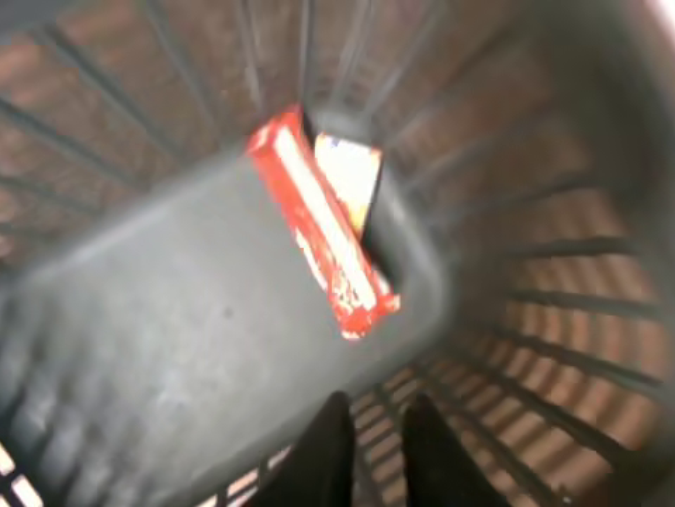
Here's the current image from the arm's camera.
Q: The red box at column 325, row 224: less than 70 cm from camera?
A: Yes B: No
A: A
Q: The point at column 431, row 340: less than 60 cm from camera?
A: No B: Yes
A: B
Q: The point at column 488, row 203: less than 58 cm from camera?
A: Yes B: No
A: A
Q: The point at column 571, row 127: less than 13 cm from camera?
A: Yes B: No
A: B
